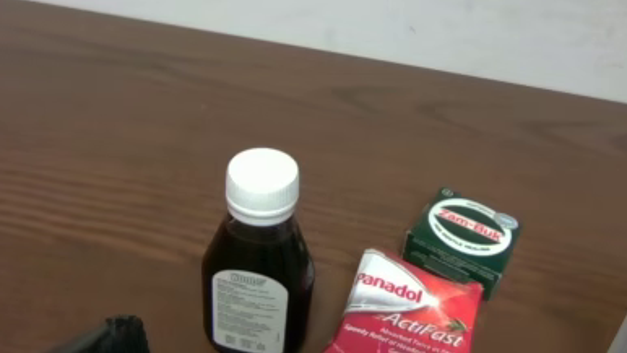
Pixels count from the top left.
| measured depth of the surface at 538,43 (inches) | 21.9 |
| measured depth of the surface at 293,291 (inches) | 9.8 |
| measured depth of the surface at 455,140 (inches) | 18.7 |
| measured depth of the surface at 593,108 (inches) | 22.0 |
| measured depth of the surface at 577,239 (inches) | 14.8 |
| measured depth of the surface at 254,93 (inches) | 20.2 |
